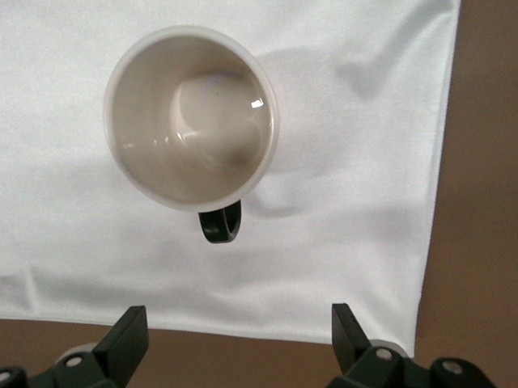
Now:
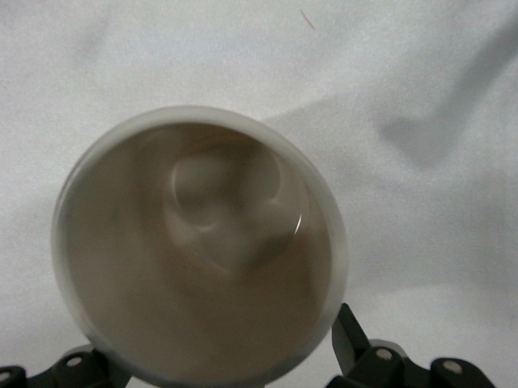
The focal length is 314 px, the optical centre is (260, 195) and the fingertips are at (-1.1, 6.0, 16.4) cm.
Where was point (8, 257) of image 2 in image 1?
[48, 136]
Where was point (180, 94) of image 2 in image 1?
[192, 22]
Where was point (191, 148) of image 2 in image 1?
[193, 72]
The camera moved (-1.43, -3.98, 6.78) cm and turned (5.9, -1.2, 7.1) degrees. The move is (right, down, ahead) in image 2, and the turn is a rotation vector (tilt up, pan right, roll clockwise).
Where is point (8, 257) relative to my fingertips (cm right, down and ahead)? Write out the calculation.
Same point in image 1: (48, 136)
Lens distortion: small
Without the rotation = (48, 136) rotated by (-5.9, 1.2, -7.1) degrees = (56, 195)
Shift in y = 195 - 257 = -62 px
Pixels from centre = 195 - 195 = 0 px
Depth = (focal length * move down - pixels from centre * move ahead) / shift = (314 * (-3.98) - 0 * 6.78) / (-62) = (-1249.72 - 0) / (-62) = -1249.72 / (-62) = 20.2 cm
Right of the camera ≈ -16.4 cm
Down from the camera ≈ 4.1 cm
Offset = (right, down, depth) - fingertips = (-16.4, 4.1, 20.2) - (-1.1, 6.0, 16.4) = (-15.3, -1.9, 3.8) cm
If I closed now, would that point be between the fingertips? no
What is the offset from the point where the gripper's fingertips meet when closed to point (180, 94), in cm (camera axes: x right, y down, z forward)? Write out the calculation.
Same point in image 1: (192, 22)
Lens distortion: small
Without the rotation = (192, 22) rotated by (-5.9, 1.2, -7.1) degrees = (184, 71)
Shift in y = 71 - 94 = -23 px
Pixels from centre = 71 - 195 = -124 px
Depth = (focal length * move down - pixels from centre * move ahead) / shift = (314 * (-3.98) - (-124) * 6.78) / (-23) = (-1249.72 - (-840.72)) / (-23) = -409 / (-23) = 17.8 cm
Right of the camera = (x - centre x) * depth / focal length = (180 - 260) * 17.8 / 314 = -4.5 cm
Down from the camera = (y - centre y) * depth / focal length = (94 - 195) * 17.8 / 314 = -5.7 cm
Offset = (right, down, depth) - fingertips = (-4.5, -5.7, 17.8) - (-1.1, 6.0, 16.4) = (-3.4, -11.7, 1.4) cm
If I closed now, would that point be between the fingertips? no
